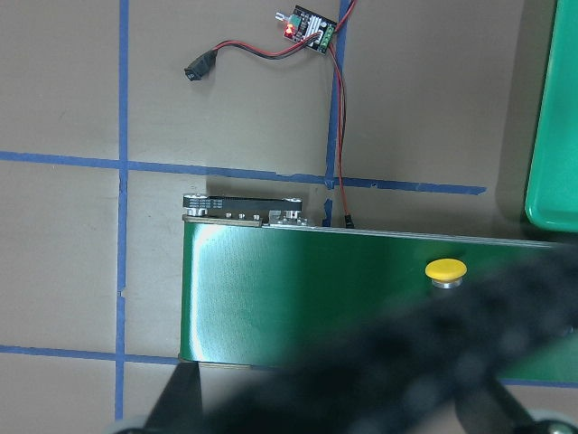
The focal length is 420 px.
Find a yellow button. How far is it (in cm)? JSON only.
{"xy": [442, 270], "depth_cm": 42.0}
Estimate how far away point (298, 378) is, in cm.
20.9
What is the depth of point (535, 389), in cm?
53.5
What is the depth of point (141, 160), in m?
0.485
